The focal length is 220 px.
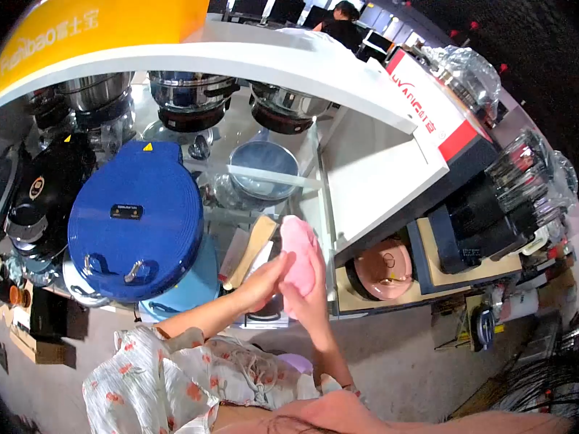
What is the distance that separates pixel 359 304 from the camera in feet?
3.024

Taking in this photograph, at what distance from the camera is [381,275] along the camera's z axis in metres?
0.846

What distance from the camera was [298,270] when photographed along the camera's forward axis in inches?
13.55

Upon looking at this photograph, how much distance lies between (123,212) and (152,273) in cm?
14.4

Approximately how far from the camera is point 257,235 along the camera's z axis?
55.8cm

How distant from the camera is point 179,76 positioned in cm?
48.3

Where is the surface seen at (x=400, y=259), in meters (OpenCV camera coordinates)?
(0.502, 0.191, 0.909)

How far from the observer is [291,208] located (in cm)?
111.7

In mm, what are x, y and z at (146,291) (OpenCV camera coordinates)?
(-278, 139, 349)

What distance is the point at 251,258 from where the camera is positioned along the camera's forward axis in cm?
52.3

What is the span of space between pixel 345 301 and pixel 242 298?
27.74 inches

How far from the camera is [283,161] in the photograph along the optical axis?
3.371 feet

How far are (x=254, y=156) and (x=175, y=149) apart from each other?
0.541 m

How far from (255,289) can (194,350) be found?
0.148 metres

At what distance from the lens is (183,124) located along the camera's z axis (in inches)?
25.14

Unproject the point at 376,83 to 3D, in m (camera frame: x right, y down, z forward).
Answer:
(0.184, -0.293, 0.394)

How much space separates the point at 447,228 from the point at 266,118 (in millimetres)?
697

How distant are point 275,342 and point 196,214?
3.559 feet
